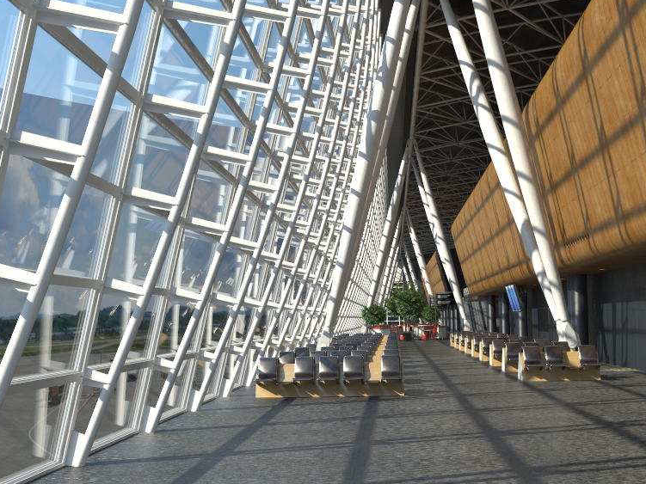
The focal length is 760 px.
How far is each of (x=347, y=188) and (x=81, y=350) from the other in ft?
91.2

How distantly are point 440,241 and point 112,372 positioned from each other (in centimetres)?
4817

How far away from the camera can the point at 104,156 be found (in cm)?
850

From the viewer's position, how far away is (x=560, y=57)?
1882 cm

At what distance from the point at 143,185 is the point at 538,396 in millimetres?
9508

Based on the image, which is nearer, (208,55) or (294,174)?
(208,55)

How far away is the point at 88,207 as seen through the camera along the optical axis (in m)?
8.31

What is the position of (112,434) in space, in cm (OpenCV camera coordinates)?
(-300, 274, 1049)

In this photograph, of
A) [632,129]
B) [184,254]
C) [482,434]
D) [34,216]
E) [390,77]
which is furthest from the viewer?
[390,77]

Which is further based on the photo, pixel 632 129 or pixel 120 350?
pixel 632 129

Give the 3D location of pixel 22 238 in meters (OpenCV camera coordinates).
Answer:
(-2.80, -0.03, 7.02)

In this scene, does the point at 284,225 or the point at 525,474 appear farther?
the point at 284,225

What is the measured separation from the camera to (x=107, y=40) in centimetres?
805

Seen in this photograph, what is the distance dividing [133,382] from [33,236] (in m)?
4.35

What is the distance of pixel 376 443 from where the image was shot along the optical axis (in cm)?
1000

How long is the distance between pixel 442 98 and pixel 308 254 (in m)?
28.2

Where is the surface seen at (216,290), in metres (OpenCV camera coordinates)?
(-2.11, 0.95, 14.89)

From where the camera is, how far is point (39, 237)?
7346 millimetres

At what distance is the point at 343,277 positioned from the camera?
24.0 m

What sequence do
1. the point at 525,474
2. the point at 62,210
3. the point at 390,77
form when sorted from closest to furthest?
the point at 62,210
the point at 525,474
the point at 390,77

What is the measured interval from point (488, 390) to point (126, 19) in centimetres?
1285

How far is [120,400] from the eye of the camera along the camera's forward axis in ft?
34.7

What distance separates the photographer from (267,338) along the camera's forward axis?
1948 centimetres
